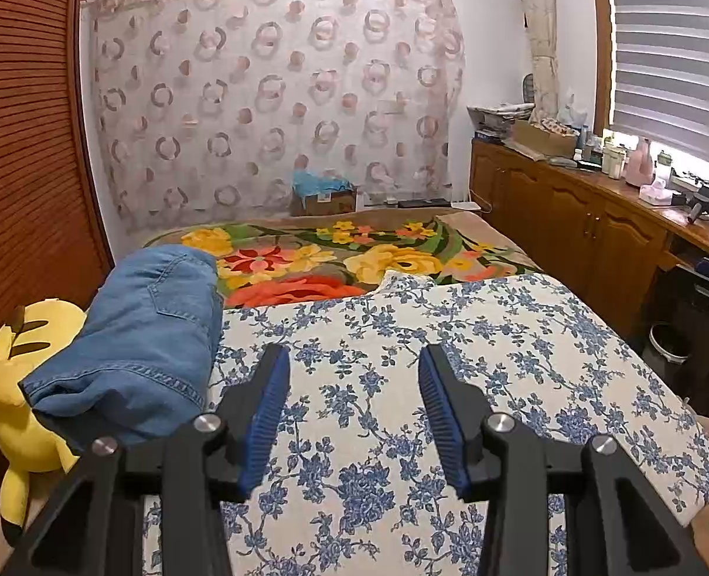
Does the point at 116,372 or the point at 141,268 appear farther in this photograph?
the point at 141,268

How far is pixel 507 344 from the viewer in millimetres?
435

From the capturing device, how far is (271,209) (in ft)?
7.100

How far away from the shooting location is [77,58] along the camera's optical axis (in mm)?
771

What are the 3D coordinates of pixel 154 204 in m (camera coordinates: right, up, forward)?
(-1.256, 0.505, 1.972)

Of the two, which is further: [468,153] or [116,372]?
[468,153]

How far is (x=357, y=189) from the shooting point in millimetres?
2205

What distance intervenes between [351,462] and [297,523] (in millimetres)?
79

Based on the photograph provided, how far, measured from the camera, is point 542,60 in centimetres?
166.0

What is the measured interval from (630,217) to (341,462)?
1.449 metres

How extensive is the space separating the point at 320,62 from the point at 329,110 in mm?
304

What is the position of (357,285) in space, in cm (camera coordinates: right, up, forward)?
(1.0, 0.7, 110.5)

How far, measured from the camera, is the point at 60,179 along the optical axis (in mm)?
827

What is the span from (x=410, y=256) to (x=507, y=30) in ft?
6.370

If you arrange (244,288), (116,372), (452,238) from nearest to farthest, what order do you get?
1. (116,372)
2. (244,288)
3. (452,238)

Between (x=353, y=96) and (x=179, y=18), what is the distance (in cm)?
117.7

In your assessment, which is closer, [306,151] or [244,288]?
[244,288]

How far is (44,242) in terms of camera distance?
752mm

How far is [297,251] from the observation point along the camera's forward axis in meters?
1.306

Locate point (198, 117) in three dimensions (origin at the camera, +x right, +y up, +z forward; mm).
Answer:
(-911, 972, 1783)

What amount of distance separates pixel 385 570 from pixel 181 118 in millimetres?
2207

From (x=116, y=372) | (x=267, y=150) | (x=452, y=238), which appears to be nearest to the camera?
(x=116, y=372)

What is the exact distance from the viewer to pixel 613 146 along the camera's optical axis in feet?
4.585
